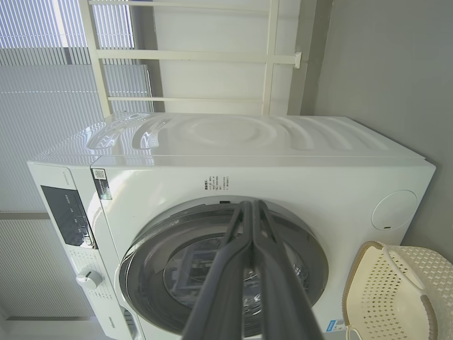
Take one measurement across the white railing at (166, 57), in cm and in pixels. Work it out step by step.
Physical size ≈ 84.9 cm
Edge pixels: (90, 58), (300, 56)
Size in pixels = √((300 − 90)² + (58 − 56)²) = 210 px
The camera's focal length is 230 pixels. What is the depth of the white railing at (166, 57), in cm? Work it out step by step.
Depth = focal length × physical size ÷ size in pixels = 230 × 84.9 ÷ 210 = 93.0 cm
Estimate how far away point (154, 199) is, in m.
0.42
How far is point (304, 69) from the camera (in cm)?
96.5
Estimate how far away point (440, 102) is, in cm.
45.2
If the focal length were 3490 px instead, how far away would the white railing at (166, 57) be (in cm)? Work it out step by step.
Depth = focal length × physical size ÷ size in pixels = 3490 × 84.9 ÷ 210 = 1411.0 cm
